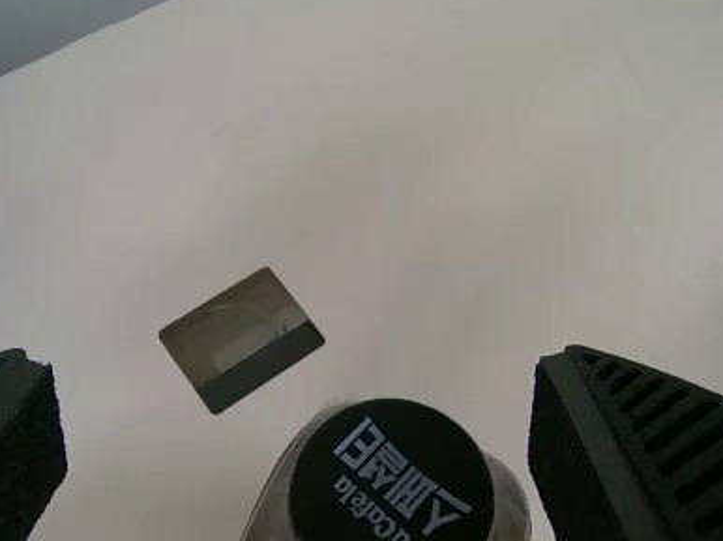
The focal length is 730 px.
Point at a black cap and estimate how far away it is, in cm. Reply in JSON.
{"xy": [392, 493], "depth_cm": 13.9}
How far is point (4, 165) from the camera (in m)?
0.390
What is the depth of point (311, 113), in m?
0.405
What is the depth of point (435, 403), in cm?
32.3
